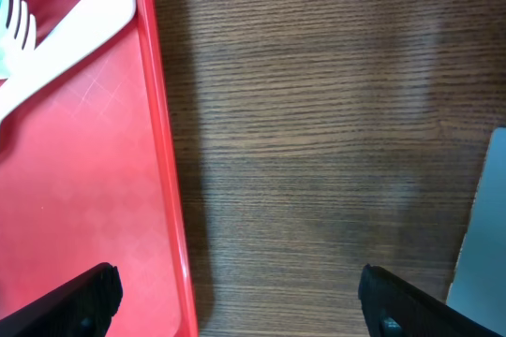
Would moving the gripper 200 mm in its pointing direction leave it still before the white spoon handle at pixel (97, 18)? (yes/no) No
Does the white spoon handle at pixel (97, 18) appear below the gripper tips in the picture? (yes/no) No.
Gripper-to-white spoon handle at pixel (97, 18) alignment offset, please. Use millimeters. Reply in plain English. For the TCP to aim directly at the white spoon handle at pixel (97, 18), the required in-plane correction is 69 mm left and 76 mm up.
